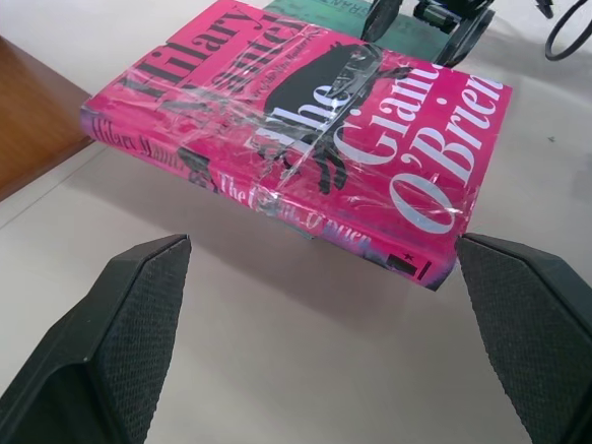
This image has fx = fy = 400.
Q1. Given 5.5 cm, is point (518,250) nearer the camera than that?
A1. No

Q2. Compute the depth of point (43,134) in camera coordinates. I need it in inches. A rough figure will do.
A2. Around 12 in.

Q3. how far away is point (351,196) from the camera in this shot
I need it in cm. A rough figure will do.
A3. Estimated at 20 cm.

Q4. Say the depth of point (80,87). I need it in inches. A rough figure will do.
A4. Depth: 13 in.

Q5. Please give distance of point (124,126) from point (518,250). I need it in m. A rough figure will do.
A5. It comes to 0.22 m.

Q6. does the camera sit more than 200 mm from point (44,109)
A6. Yes

